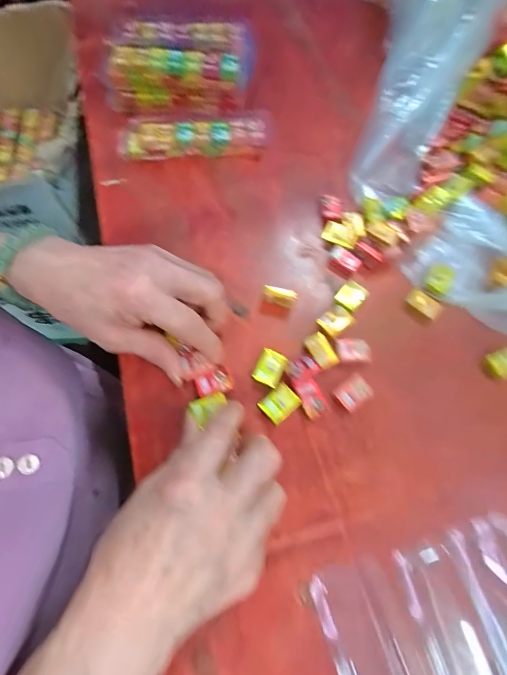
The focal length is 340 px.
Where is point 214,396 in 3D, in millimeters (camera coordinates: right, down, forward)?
(-28, 42, 245)

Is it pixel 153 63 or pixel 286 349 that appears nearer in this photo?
pixel 286 349

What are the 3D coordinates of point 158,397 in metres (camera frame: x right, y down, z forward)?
(-0.070, 0.045, 0.257)

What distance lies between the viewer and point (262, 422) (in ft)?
0.802

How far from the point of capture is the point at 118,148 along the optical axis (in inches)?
13.50

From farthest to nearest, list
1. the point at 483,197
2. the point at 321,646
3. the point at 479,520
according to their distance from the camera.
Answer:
1. the point at 483,197
2. the point at 479,520
3. the point at 321,646

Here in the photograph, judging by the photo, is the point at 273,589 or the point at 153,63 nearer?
the point at 273,589

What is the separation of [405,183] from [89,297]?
30.4 centimetres

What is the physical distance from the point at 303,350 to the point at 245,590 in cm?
15.6

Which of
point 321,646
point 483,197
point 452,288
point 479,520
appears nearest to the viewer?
point 321,646

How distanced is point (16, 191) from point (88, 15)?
0.693 feet

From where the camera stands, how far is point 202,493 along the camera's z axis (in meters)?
0.175

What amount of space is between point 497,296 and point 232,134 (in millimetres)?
279

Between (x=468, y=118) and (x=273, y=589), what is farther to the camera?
(x=468, y=118)

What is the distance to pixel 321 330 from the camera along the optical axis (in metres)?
0.272

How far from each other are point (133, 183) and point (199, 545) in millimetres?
315

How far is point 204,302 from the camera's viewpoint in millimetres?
239

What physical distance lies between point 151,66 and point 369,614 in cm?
46.7

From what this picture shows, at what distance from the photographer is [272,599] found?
0.686ft

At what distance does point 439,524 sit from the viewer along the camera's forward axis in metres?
0.230

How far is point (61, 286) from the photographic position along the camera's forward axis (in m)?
0.217

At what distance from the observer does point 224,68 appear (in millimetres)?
333

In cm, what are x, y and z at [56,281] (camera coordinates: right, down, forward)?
(-12.4, -3.5, 21.9)
